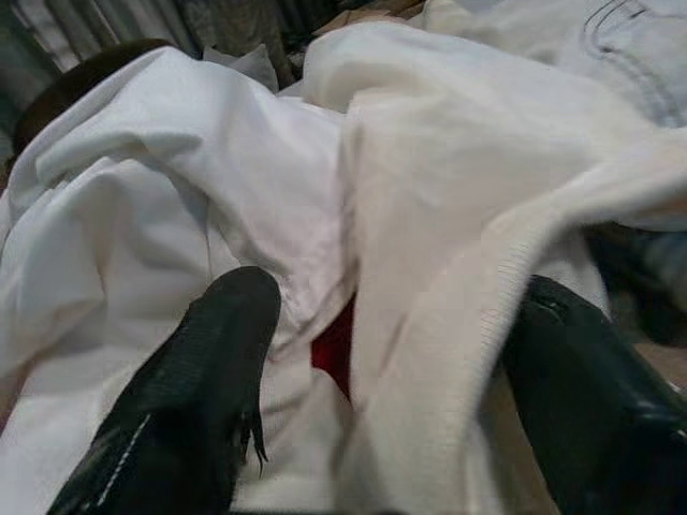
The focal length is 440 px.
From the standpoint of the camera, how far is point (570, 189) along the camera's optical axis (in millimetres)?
97

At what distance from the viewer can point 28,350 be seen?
107 millimetres

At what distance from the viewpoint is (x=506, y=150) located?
0.369ft

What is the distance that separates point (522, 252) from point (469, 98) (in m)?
0.074

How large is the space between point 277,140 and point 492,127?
0.065m

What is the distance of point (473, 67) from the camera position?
17.1 centimetres

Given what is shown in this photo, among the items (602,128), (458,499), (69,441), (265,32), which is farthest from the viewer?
(265,32)

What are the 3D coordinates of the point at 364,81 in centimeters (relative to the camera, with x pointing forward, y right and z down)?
(17.6, 0.7, -7.2)

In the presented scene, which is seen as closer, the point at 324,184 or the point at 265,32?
the point at 324,184

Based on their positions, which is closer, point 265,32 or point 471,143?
point 471,143

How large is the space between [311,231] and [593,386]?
8.2 centimetres

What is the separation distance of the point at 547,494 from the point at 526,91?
0.129m

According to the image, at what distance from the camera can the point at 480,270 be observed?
0.086 metres

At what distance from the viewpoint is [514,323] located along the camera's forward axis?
83 millimetres

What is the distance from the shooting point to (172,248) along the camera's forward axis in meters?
0.114

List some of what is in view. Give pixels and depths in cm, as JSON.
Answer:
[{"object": "white garment", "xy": [184, 215], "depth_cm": 11.6}]

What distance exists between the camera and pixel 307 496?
0.094m

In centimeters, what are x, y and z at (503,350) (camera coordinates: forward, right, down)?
(8.8, 3.1, 1.8)
